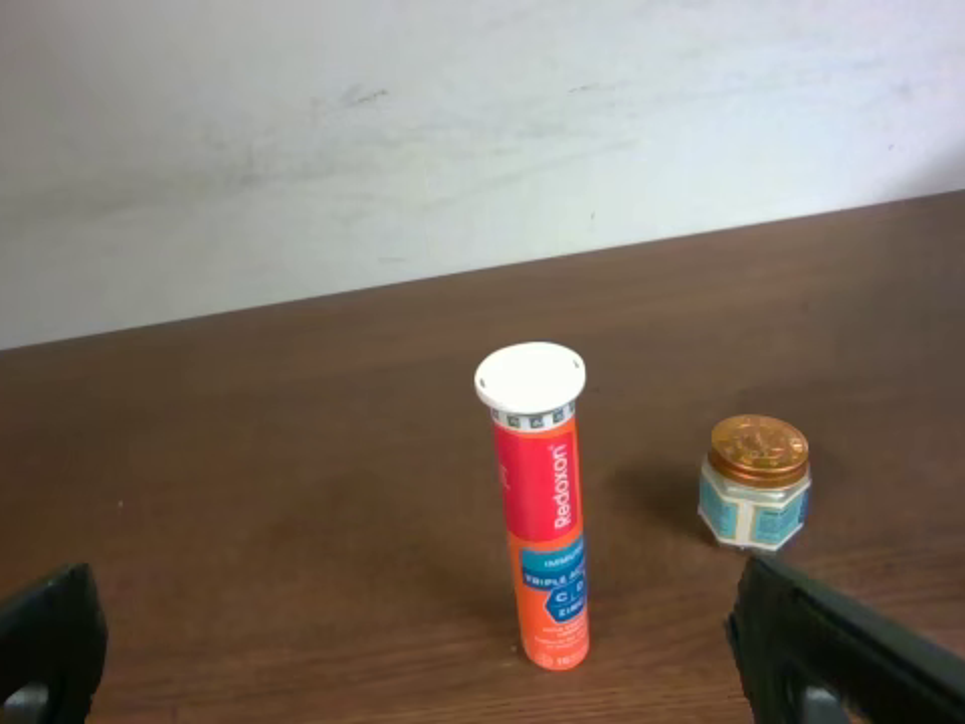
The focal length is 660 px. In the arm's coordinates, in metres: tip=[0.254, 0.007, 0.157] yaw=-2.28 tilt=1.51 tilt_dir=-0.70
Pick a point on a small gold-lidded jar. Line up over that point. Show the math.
Small gold-lidded jar: at (754, 473)
Spot straight below the gripper: below the picture
Gap right in the picture ≈ 0.120 m
Gap up in the picture ≈ 0.147 m
Picture right, in the arm's axes = (cos(yaw), sin(yaw)) = (cos(-2.28), sin(-2.28)) = (-0.651, -0.759)
Picture up, in the arm's axes = (-sin(yaw), cos(yaw)) = (0.759, -0.651)
Move = gap right × picture right + gap up × picture up = 0.120 × (-0.651, -0.759) + 0.147 × (0.759, -0.651) = (0.033, -0.187) m
New position = tip + move = (0.254, 0.007) + (0.033, -0.187) = (0.287, -0.180) m
Length of the move = √(0.033² + (-0.187)²) = 0.190 m
Lined up before moving (within 0.02 m)? 0.190 ≥ 0.02, so no
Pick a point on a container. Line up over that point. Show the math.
Container: at (531, 375)
Spot straight below the gripper: below the picture
Gap right in the picture ≈ 0.029 m
Gap up in the picture ≈ 0.106 m
Picture right, in the arm's axes = (cos(yaw), sin(yaw)) = (cos(-2.28), sin(-2.28)) = (-0.651, -0.759)
Picture up, in the arm's axes = (-sin(yaw), cos(yaw)) = (0.759, -0.651)
Move = gap right × picture right + gap up × picture up = 0.029 × (-0.651, -0.759) + 0.106 × (0.759, -0.651) = (0.062, -0.091) m
New position = tip + move = (0.254, 0.007) + (0.062, -0.091) = (0.316, -0.084) m
Length of the move = √(0.062² + (-0.091)²) = 0.110 m
Lined up before moving (within 0.02 m)? 0.110 ≥ 0.02, so no
